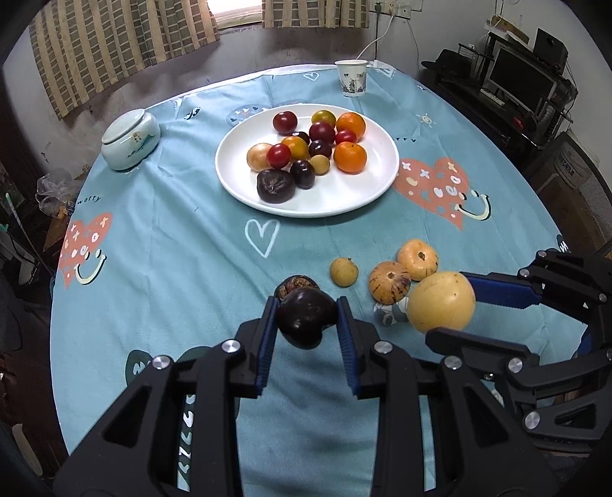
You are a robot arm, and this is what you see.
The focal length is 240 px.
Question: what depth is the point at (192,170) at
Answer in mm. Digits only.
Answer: 329

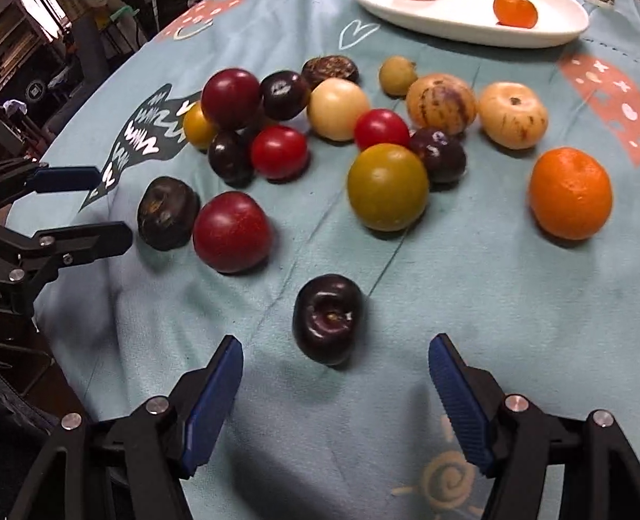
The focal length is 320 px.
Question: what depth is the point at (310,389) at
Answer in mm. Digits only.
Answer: 130

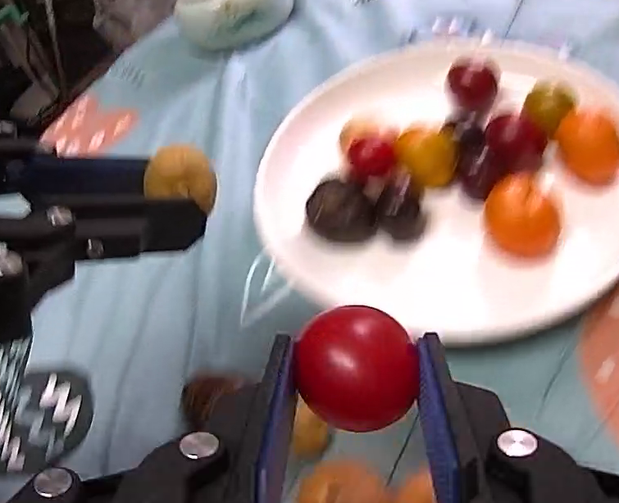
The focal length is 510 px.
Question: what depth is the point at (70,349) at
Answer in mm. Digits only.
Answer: 324

